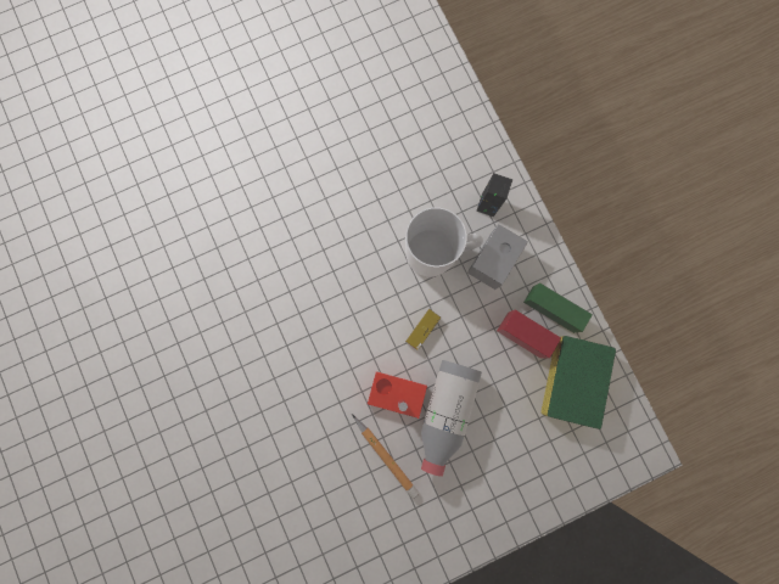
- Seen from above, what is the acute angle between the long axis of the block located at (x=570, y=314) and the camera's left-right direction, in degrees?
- approximately 32°
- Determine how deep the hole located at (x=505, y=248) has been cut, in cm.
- approximately 0.6 centimetres
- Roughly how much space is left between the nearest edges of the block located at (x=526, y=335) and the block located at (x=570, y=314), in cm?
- approximately 2.4 centimetres
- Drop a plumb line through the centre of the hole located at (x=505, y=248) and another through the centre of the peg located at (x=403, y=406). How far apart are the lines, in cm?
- approximately 25.0 centimetres
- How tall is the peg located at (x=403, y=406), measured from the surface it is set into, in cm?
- approximately 4.1 centimetres
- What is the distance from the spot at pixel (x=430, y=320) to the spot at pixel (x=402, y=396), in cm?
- approximately 11.0 centimetres
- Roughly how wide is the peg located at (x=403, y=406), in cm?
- approximately 1.1 centimetres
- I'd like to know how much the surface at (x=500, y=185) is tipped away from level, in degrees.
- approximately 0°
